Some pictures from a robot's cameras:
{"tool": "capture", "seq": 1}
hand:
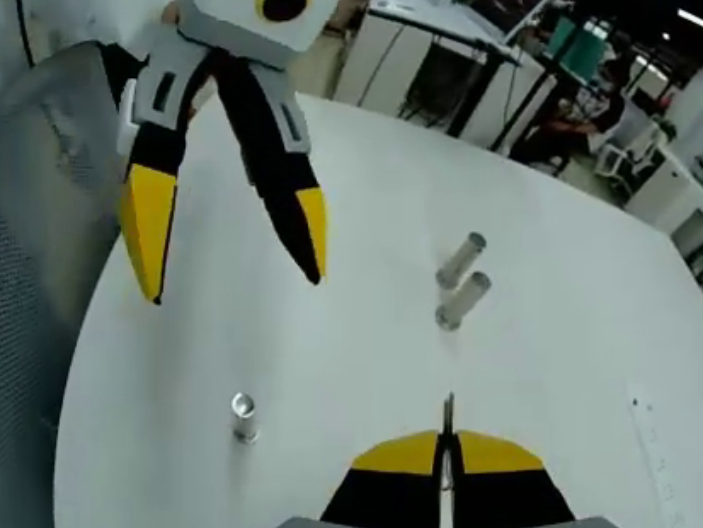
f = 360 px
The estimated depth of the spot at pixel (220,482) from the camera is 19.4cm.
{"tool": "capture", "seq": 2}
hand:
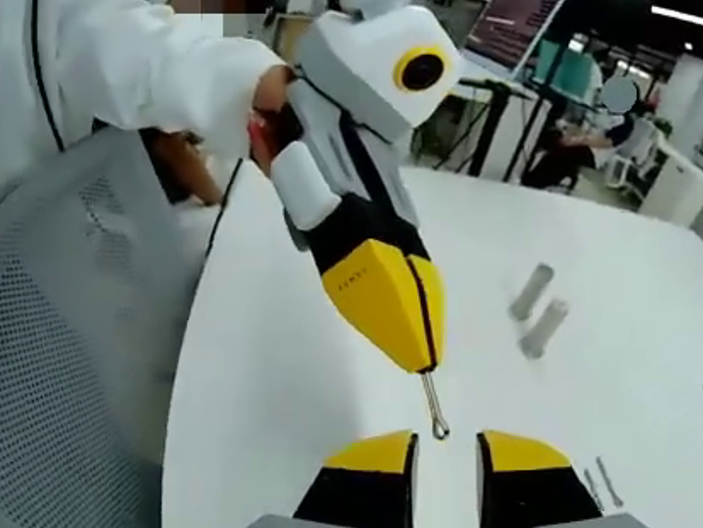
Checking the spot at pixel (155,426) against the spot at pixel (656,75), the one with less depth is the spot at pixel (155,426).
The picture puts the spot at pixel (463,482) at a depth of 21.2cm.
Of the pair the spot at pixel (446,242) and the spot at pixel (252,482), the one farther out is the spot at pixel (446,242).
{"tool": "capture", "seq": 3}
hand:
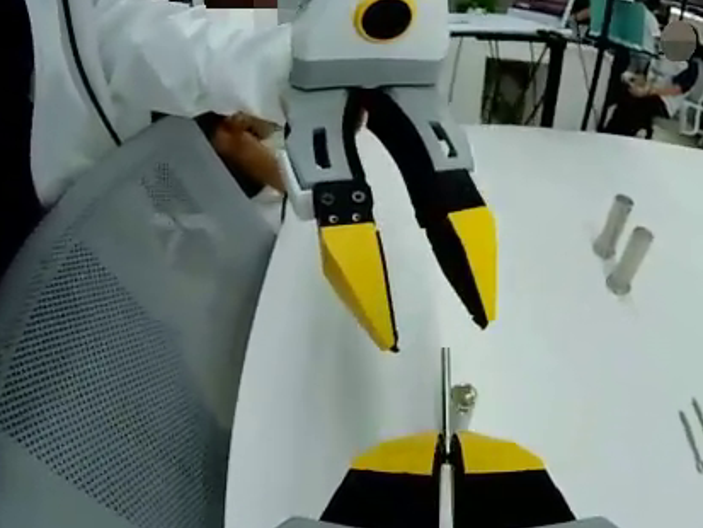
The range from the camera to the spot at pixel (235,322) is 31.0cm.
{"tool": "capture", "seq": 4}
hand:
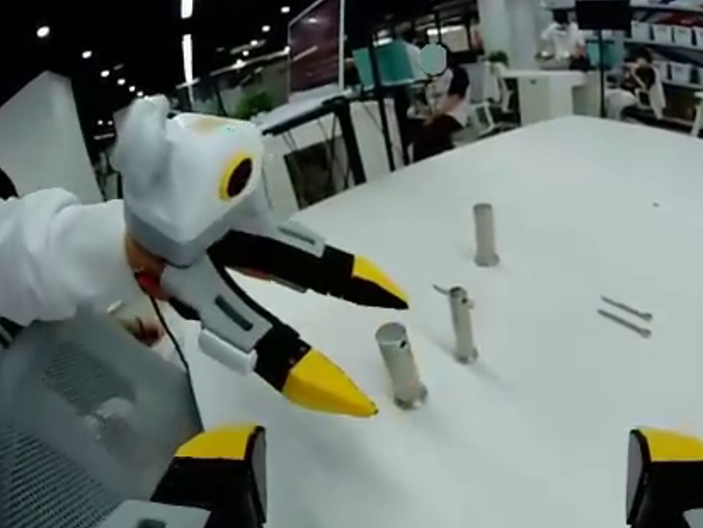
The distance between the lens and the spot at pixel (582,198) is 43.4cm.
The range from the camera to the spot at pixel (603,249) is 32.1cm.
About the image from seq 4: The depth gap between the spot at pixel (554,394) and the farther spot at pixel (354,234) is 30.0cm.
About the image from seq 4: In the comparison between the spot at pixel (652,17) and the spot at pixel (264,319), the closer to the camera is the spot at pixel (264,319).
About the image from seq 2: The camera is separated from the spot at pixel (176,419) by 22.6cm.
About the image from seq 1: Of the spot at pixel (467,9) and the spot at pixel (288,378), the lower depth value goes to the spot at pixel (288,378).
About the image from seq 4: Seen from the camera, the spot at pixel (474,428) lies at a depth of 20.6cm.
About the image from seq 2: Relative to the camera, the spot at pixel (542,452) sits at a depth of 7.9cm.
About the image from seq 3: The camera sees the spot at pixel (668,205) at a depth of 34.4cm.
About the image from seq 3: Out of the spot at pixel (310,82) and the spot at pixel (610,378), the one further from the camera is the spot at pixel (610,378).
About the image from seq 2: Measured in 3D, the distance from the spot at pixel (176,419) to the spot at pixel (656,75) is 628.5cm.
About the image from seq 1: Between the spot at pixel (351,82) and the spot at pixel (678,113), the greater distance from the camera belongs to the spot at pixel (678,113).
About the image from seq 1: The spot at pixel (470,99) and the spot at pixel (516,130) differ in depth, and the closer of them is the spot at pixel (470,99).
